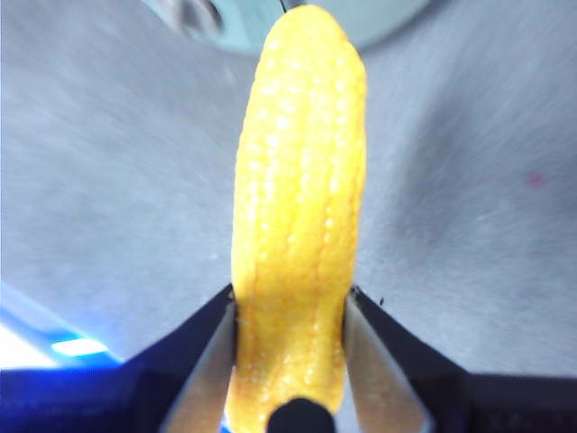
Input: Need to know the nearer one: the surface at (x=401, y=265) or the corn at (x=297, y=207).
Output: The corn at (x=297, y=207)
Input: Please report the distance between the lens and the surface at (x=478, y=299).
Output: 27.7 cm
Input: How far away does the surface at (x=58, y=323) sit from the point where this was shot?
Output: 31.0 cm
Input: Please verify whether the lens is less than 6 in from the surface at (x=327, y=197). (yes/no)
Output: Yes
